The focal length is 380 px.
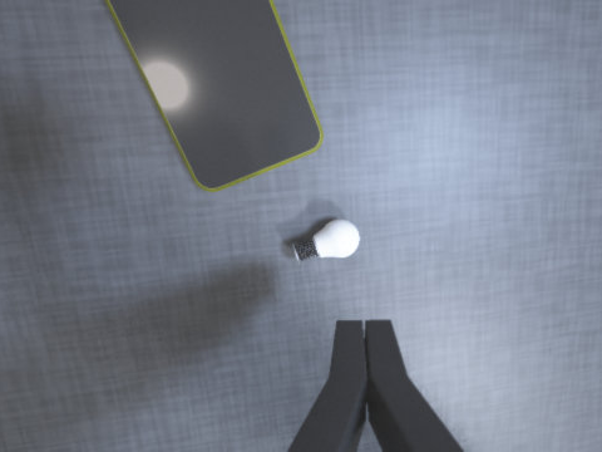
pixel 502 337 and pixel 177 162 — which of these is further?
pixel 502 337

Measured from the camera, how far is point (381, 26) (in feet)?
0.62

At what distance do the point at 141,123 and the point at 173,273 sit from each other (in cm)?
7.8

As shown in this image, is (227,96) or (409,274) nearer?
(227,96)

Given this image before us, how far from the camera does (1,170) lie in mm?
194

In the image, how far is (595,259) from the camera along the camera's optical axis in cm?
22.5

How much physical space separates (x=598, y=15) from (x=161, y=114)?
24.3cm

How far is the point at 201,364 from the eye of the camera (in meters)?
0.22

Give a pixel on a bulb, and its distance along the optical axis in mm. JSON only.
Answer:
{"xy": [330, 241], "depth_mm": 192}

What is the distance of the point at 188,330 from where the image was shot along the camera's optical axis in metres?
0.22

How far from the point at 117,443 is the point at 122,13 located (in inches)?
8.91

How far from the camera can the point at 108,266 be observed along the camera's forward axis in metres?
0.21

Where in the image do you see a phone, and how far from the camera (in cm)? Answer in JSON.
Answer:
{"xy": [222, 84], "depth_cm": 18.4}

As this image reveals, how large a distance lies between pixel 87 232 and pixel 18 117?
60 mm

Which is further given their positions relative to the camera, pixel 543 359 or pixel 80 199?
pixel 543 359

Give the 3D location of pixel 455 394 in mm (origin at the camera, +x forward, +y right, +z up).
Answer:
(238, 102, -111)

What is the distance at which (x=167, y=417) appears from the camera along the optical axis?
22.6cm

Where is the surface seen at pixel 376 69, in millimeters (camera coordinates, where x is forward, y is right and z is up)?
(194, 40, 82)

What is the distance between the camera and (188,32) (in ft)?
0.58
